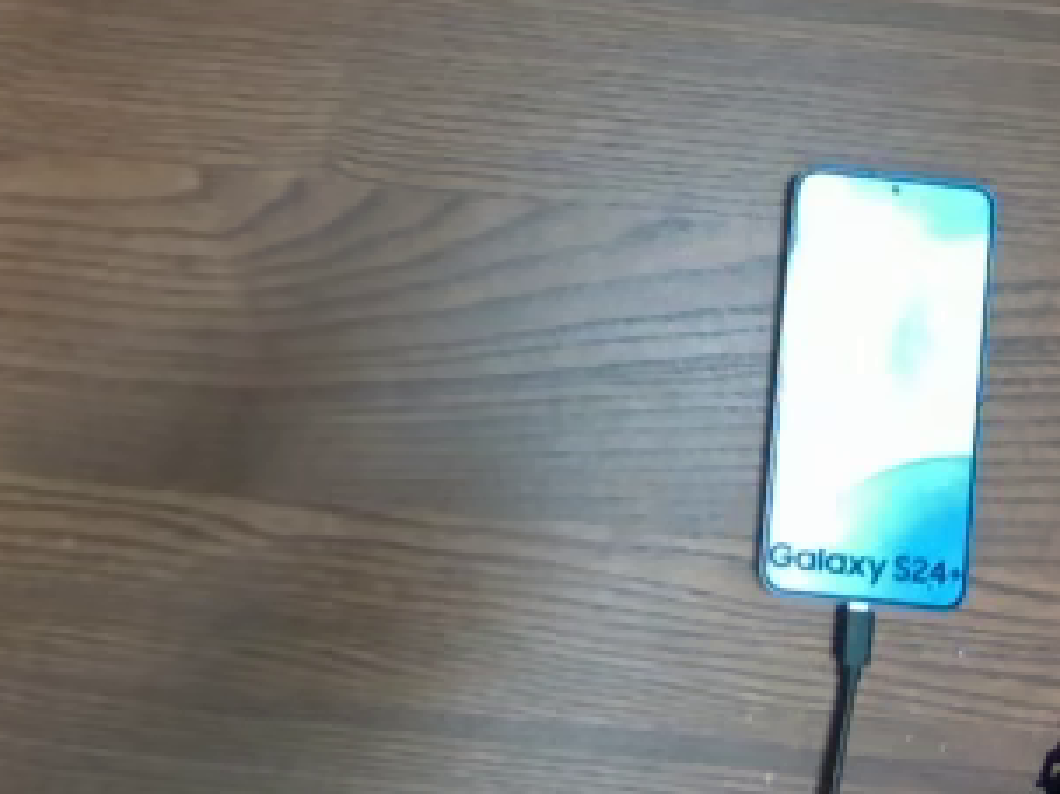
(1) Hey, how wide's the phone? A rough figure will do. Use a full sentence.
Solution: The breadth of the phone is about 7 centimetres.
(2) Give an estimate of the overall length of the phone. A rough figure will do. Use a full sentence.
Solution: Based on the photo, the length of the phone is estimated at 16 centimetres.
